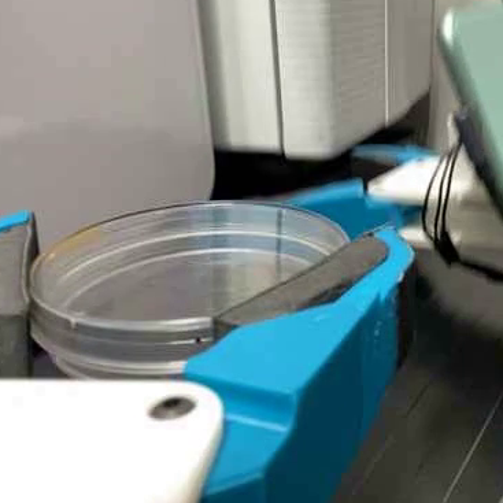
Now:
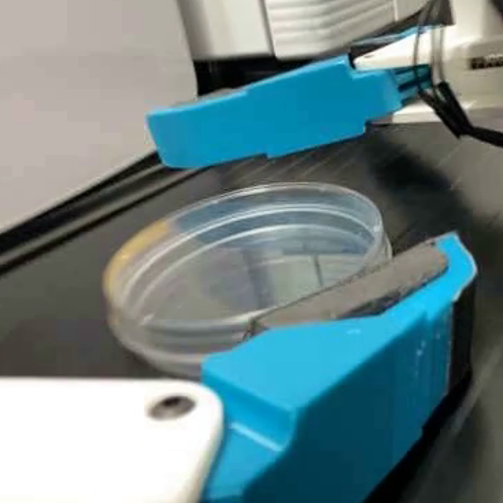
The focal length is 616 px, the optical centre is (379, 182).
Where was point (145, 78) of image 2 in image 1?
[176, 167]
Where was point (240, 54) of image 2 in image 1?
[254, 148]
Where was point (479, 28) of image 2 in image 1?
[470, 180]
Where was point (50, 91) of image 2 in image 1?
[104, 179]
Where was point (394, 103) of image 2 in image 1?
[399, 225]
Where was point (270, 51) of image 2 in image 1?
[280, 149]
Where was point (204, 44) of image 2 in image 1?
[223, 136]
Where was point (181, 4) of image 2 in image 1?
[208, 101]
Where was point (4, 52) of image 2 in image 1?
[75, 148]
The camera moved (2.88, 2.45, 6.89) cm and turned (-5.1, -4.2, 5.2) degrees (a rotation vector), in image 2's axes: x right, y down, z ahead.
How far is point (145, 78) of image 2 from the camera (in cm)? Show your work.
In image 1: (176, 167)
Lens distortion: small
Without the rotation = (176, 167) rotated by (5.1, 4.2, -5.2) degrees = (221, 129)
Parallax in x = 221 - 145 = 76 px
Pixels from centre = 221 - 379 = -158 px
Depth = (focal length · move right - pixels from centre · move ahead) / parallax = (616 · 2.88 - (-158) · 6.89) / 76 = (1774.08 - (-1088.62)) / 76 = 2862.7 / 76 = 37.7 cm
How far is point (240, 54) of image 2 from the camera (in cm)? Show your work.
In image 1: (254, 148)
Lens distortion: small
Without the rotation = (254, 148) rotated by (5.1, 4.2, -5.2) degrees = (295, 103)
Parallax in x = 295 - 240 = 55 px
Pixels from centre = 295 - 379 = -84 px
Depth = (focal length · move right - pixels from centre · move ahead) / parallax = (616 · 2.88 - (-84) · 6.89) / 55 = (1774.08 - (-578.76)) / 55 = 2352.84 / 55 = 42.8 cm
